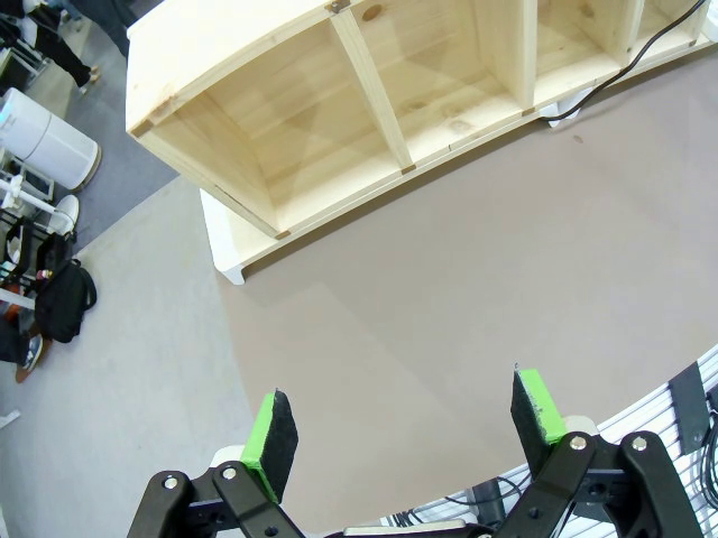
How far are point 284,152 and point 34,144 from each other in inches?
84.26

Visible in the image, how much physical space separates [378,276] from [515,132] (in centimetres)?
29.7

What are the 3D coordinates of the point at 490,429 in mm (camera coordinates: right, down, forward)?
(162, 191, 458)

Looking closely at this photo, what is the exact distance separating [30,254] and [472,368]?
8.390 feet

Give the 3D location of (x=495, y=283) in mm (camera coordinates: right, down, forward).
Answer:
(177, 11, 506)

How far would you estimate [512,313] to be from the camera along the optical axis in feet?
1.60

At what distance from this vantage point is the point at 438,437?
1.559 feet

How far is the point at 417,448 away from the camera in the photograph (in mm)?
479

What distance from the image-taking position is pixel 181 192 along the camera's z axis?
1.83m

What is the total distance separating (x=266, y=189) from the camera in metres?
0.57

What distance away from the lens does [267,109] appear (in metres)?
0.56

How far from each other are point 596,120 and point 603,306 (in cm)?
28.8

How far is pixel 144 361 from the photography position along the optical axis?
5.429 ft

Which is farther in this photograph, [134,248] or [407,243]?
[134,248]

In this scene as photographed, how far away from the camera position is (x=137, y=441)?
155.1 centimetres

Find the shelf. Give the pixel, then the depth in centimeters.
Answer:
(337,101), 57.9 centimeters

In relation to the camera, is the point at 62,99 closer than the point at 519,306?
No

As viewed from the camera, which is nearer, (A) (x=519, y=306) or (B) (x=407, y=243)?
(A) (x=519, y=306)
